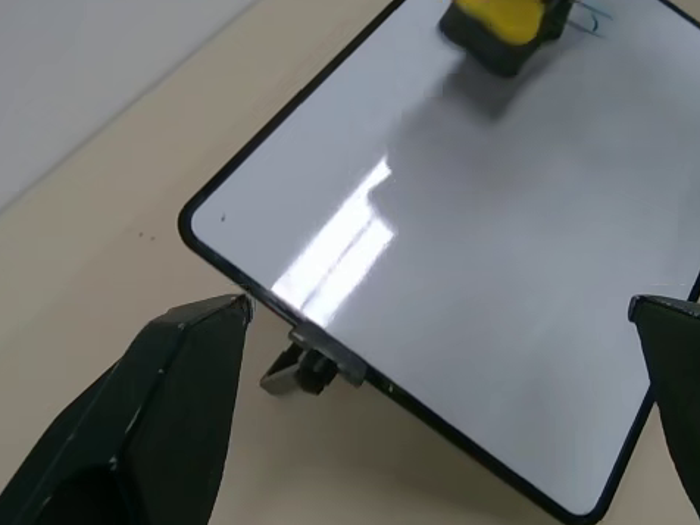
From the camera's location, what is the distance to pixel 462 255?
24.3cm

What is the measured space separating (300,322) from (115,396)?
5.99 inches

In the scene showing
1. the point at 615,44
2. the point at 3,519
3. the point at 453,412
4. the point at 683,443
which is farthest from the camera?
the point at 615,44

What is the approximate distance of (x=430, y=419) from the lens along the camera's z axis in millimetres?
219

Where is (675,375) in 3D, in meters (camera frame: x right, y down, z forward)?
(0.051, 0.018, 0.087)

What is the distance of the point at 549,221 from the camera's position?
0.838 feet

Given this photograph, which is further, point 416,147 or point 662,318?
point 416,147

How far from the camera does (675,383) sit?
87 millimetres

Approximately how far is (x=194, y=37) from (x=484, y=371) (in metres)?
0.45

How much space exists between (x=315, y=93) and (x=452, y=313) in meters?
0.11

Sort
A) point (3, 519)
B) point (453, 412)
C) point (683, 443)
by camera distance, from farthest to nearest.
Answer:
point (453, 412)
point (683, 443)
point (3, 519)

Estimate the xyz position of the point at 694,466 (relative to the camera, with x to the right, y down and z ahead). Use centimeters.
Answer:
(5.0, 3.0, 7.9)

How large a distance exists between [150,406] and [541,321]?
20.1 centimetres

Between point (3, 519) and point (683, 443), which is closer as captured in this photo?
point (3, 519)

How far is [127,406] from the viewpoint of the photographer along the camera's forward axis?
6.5 cm

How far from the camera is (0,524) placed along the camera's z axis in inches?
2.27

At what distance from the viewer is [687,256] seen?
0.26m

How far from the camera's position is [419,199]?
24.7cm

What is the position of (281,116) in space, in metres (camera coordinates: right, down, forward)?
(-0.028, -0.060, 0.241)

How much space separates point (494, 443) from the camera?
0.711 ft

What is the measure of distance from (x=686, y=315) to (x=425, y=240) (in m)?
0.16

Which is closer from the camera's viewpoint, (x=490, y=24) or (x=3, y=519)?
(x=3, y=519)
